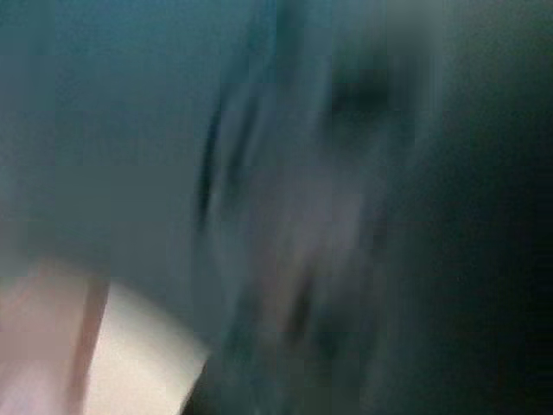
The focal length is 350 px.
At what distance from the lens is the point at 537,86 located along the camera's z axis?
83 mm

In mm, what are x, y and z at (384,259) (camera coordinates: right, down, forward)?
(27, 14, 90)

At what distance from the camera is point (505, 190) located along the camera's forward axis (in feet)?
0.256

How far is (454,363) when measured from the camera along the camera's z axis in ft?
0.243

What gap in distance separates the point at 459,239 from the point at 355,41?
0.080 m

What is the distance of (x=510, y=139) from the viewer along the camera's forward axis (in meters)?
0.081

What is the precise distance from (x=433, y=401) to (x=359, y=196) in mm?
52

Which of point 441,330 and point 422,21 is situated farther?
point 422,21

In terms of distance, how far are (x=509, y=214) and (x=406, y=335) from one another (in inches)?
1.37

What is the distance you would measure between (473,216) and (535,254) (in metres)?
0.014

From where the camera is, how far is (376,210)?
9.6 cm

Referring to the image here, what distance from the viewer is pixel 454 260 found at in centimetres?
8.1

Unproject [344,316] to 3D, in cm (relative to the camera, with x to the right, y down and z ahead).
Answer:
(1.6, 2.7, 8.8)

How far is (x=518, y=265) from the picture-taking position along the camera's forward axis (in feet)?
0.234

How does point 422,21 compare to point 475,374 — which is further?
point 422,21

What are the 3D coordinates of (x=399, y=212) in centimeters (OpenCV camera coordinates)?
(3.2, 0.1, 9.3)

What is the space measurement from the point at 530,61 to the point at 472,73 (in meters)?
0.014

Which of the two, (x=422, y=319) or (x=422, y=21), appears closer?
(x=422, y=319)

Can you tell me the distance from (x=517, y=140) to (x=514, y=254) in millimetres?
27

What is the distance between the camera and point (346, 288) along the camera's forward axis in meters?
0.091

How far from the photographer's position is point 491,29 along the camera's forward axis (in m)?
0.095
